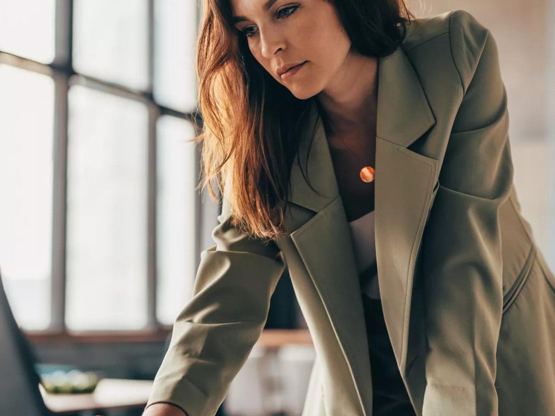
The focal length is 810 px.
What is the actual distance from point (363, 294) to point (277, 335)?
4820 millimetres

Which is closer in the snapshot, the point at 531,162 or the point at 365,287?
the point at 365,287

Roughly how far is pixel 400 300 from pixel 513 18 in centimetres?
720

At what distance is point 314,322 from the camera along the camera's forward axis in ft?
3.54

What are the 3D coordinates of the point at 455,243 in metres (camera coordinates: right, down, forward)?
(0.21, 0.04, 0.96)

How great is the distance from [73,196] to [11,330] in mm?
5136

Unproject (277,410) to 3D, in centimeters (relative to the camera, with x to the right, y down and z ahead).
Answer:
(0, 99, 392)

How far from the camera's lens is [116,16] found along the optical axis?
6.03 metres

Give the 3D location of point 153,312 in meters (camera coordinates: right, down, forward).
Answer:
(-0.95, 0.80, 6.21)

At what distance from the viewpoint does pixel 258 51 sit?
106cm

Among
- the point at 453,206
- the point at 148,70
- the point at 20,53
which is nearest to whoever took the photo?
the point at 453,206

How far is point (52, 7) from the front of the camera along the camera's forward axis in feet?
17.9

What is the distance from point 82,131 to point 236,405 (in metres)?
2.39

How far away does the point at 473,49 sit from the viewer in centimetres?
106

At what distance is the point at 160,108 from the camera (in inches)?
250

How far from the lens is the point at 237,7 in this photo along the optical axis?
107 centimetres

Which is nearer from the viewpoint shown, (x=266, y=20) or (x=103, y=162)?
(x=266, y=20)

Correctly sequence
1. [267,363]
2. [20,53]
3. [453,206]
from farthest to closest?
1. [20,53]
2. [267,363]
3. [453,206]

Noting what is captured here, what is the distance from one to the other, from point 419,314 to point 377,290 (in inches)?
4.0

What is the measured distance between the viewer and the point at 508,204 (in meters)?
1.10

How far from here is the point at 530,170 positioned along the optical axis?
289 inches

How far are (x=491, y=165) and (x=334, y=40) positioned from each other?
25 centimetres

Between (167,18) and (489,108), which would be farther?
(167,18)
